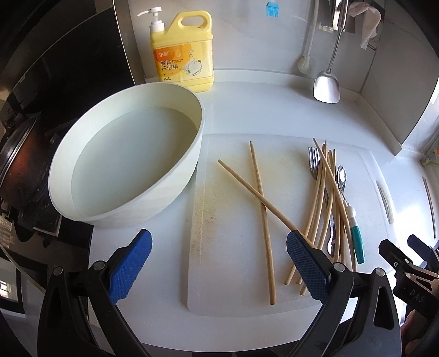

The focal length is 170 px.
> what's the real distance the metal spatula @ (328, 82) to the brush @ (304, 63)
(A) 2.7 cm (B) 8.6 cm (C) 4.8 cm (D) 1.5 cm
(B) 8.6 cm
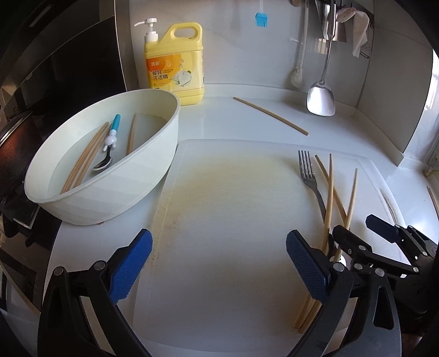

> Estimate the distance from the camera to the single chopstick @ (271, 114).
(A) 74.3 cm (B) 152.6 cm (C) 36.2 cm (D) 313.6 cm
(C) 36.2 cm
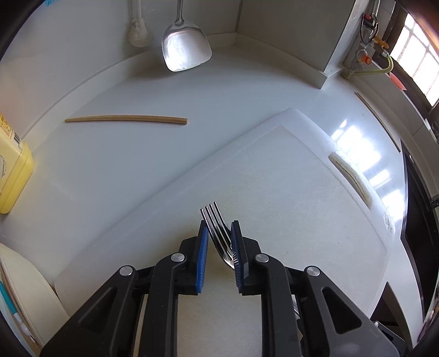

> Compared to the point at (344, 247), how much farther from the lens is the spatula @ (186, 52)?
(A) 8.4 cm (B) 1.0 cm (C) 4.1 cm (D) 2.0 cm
(A) 8.4 cm
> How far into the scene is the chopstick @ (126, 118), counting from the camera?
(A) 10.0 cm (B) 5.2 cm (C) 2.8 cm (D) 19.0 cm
(D) 19.0 cm
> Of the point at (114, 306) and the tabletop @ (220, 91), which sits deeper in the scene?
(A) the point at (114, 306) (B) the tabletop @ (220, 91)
(B) the tabletop @ (220, 91)
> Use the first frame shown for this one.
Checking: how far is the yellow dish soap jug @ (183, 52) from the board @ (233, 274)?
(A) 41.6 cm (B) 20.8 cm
(A) 41.6 cm
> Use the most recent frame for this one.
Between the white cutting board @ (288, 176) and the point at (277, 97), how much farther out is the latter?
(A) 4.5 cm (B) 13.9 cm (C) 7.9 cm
(C) 7.9 cm
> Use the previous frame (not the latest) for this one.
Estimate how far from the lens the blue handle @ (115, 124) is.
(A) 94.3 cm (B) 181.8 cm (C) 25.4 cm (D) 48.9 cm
(C) 25.4 cm
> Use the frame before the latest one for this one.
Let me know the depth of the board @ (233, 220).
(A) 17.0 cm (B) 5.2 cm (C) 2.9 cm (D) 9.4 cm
(A) 17.0 cm
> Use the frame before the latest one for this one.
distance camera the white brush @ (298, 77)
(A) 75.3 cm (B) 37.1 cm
(B) 37.1 cm
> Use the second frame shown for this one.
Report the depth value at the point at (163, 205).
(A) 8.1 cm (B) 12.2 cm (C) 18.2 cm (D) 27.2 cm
(C) 18.2 cm
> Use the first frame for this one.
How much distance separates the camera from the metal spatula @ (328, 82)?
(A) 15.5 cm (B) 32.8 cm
(B) 32.8 cm
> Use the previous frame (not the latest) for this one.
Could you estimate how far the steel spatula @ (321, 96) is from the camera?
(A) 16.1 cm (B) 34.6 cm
(B) 34.6 cm
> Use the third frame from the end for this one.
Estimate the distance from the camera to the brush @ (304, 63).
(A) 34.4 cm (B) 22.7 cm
(A) 34.4 cm
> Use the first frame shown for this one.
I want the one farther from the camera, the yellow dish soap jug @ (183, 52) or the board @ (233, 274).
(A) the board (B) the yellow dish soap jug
(B) the yellow dish soap jug
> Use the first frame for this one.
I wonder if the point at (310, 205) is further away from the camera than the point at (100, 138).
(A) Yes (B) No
(B) No
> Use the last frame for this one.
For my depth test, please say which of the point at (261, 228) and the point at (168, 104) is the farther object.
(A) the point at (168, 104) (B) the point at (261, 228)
(A) the point at (168, 104)
